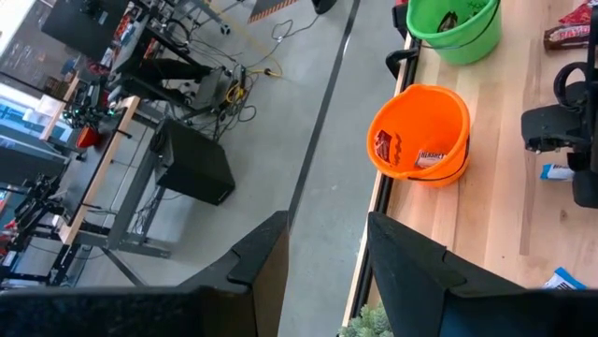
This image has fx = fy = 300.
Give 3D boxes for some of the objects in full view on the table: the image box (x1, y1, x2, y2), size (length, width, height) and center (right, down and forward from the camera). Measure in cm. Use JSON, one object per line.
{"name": "orange bucket", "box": [367, 84, 470, 187], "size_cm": [16.7, 16.3, 13.5], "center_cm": [22.9, -3.8, 53.6]}

